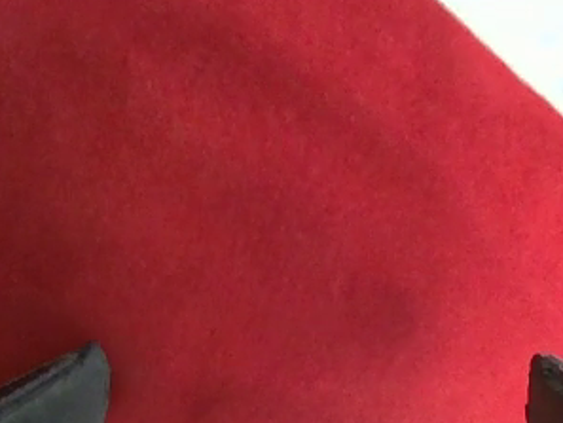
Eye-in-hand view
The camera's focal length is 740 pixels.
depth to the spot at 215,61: 0.149 metres
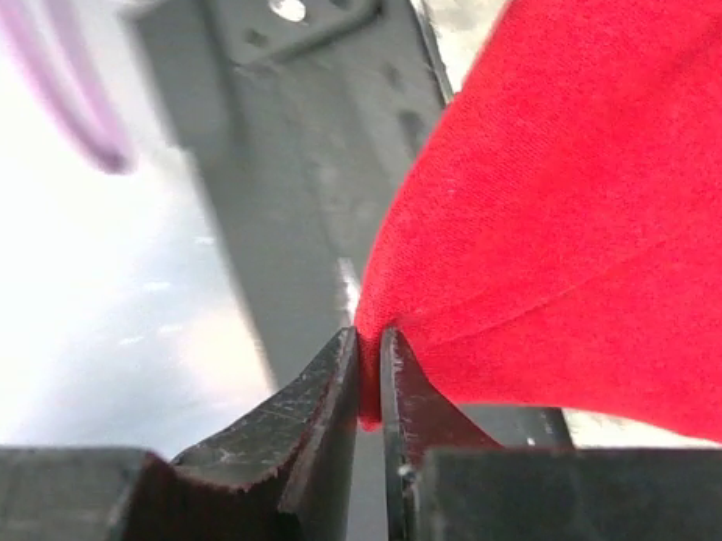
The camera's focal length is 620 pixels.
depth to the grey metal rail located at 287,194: 0.276 metres
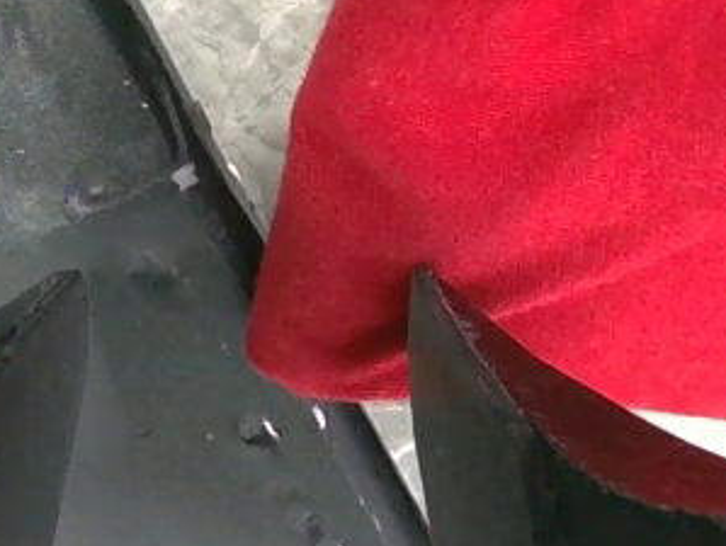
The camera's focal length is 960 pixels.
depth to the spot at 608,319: 0.157 metres
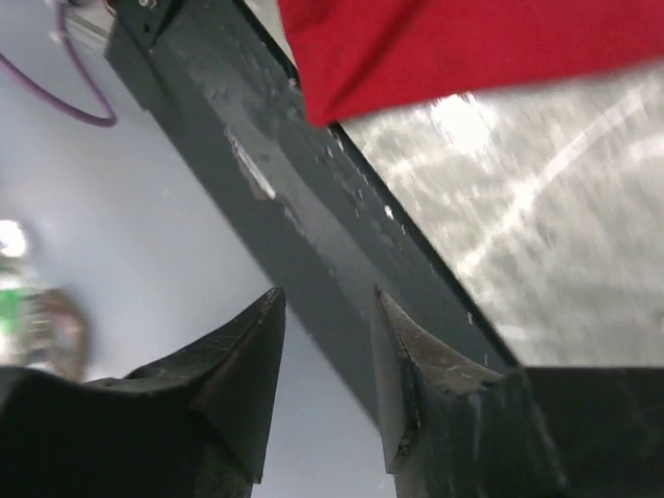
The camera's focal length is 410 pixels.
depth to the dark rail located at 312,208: 0.276 metres
